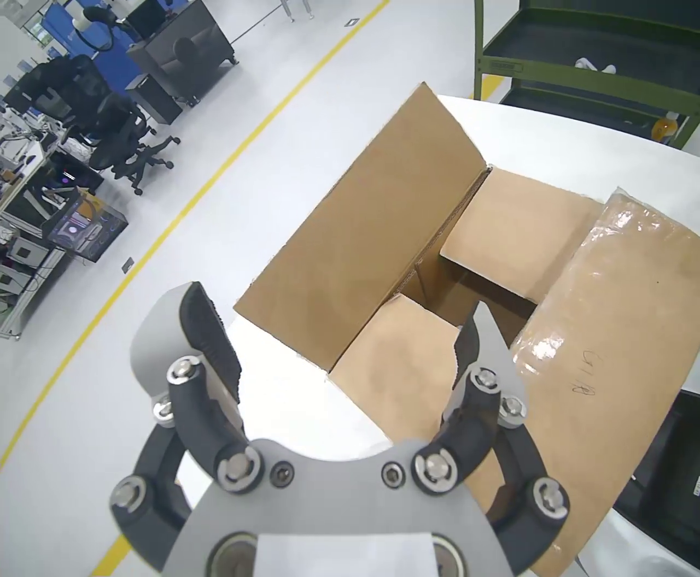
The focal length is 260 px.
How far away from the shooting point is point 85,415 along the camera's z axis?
59.08 inches

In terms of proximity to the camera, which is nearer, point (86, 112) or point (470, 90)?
point (470, 90)

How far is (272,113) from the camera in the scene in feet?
6.858

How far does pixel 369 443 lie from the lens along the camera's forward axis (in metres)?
0.382

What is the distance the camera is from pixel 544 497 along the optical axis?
6.0 centimetres

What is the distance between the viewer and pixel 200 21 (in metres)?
2.421

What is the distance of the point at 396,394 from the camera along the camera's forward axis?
0.241 metres

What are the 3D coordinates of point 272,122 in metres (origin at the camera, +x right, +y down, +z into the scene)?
(-0.541, -1.344, 2.034)

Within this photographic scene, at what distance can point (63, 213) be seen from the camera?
1914 millimetres

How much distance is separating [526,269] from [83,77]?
3.362 m

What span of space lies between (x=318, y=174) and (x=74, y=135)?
2.662m

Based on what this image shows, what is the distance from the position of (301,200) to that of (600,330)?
5.083 feet

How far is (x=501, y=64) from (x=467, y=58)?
108.1 centimetres

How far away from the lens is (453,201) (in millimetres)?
308

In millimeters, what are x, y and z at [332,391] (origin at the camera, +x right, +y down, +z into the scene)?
(-14, 166, 432)

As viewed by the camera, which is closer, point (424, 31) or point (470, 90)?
point (470, 90)

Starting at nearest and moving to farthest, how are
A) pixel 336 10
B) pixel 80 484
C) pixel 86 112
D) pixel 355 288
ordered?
pixel 355 288 → pixel 80 484 → pixel 86 112 → pixel 336 10
